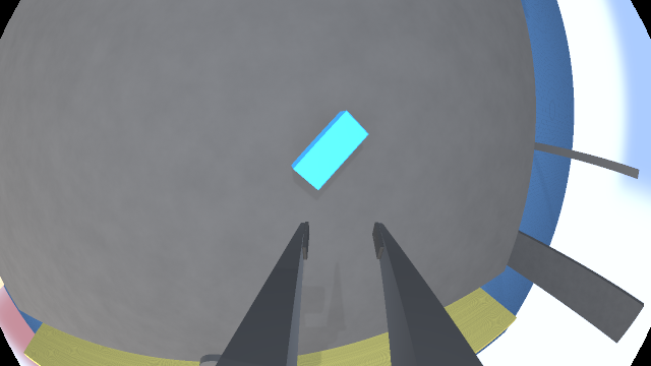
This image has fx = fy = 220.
How far into the scene is the surface at x=143, y=63, counting from the camera? Answer: 0.168 m.
Tell which is farther away: the surface at x=315, y=361 or the block at x=330, y=149. Answer: The surface at x=315, y=361.
Depth reading at the surface at x=254, y=116? Answer: 0.222 m.
How far does the surface at x=208, y=32 lie from the point of view of this shot? Answer: 0.181 m.
Kindly provide the distance between the block at x=330, y=149 and the surface at x=254, y=116. Answer: 0.089 m.
Estimate the real-world distance between the surface at x=222, y=216 and the surface at x=208, y=32. Answer: 0.215 m.
Depth reading at the surface at x=222, y=216? Answer: 0.240 m.
Estimate the distance from the camera to the surface at x=265, y=93. Answer: 0.218 m.
